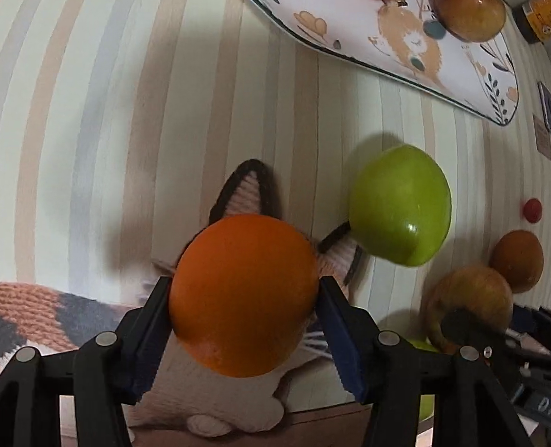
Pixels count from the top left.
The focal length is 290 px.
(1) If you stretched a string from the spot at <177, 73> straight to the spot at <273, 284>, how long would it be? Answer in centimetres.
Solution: 11.0 centimetres
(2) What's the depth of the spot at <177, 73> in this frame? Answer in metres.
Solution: 0.125 metres
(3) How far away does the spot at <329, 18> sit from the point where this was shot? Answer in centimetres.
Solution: 13.9 centimetres
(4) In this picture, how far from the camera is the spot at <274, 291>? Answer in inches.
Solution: 3.7 inches
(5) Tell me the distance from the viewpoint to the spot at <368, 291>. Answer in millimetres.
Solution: 163 millimetres
